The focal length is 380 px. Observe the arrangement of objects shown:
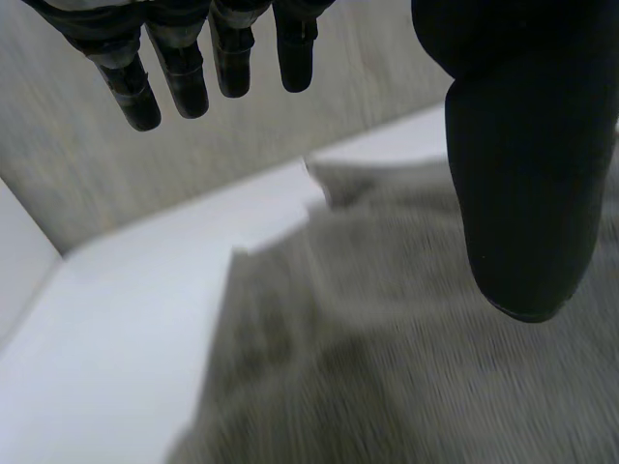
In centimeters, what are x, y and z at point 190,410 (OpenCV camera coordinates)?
(-8.3, 12.1, 26.0)

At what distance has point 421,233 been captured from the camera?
0.329 metres

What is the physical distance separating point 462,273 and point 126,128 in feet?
1.720

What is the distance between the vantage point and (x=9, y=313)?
0.448m

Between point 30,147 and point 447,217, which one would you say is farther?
point 30,147

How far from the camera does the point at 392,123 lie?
671 mm

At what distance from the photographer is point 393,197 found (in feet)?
1.200

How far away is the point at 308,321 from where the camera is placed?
28.8 centimetres

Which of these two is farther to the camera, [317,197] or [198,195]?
[198,195]

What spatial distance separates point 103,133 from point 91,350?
0.352 meters

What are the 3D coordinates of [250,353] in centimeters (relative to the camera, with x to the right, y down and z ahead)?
(-4.4, 8.8, 28.3)

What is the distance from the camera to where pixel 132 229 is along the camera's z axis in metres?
0.615

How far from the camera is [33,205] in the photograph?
585 mm

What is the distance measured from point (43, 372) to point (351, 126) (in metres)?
0.547

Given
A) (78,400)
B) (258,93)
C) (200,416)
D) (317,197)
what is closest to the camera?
(200,416)

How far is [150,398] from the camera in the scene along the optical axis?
0.282 m

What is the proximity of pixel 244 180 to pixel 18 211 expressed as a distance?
1.103 feet

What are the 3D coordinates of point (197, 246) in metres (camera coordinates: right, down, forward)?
(-0.142, 0.015, 0.478)

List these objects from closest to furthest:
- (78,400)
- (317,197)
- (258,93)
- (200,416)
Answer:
(200,416) → (78,400) → (317,197) → (258,93)

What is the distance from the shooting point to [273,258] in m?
0.369

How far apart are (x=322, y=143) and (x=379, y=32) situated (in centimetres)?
19.6

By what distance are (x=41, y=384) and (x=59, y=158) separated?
0.365m

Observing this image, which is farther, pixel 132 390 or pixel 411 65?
pixel 411 65
